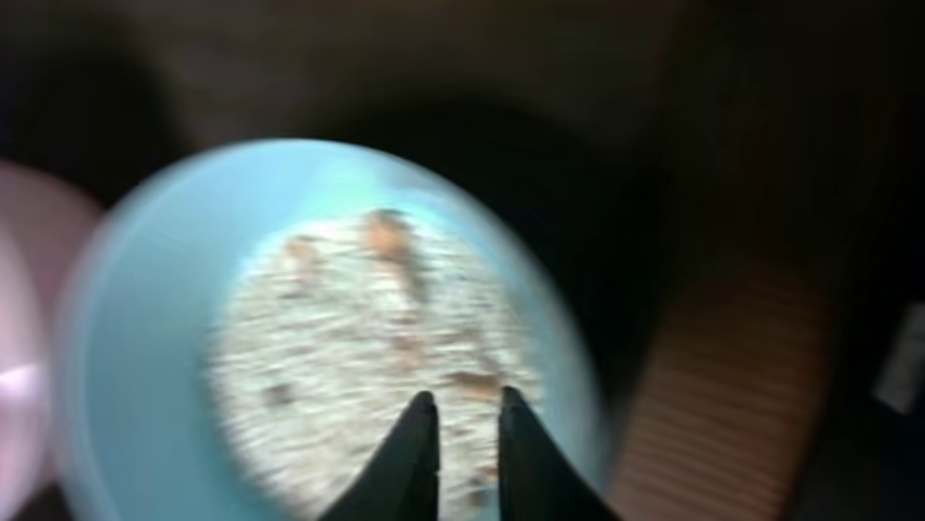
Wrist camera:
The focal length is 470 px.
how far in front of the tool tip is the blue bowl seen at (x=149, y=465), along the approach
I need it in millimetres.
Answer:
15 mm
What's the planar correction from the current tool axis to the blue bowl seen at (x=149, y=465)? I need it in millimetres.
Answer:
Left 80 mm; down 28 mm
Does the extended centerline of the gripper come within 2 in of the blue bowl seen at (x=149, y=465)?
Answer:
Nope
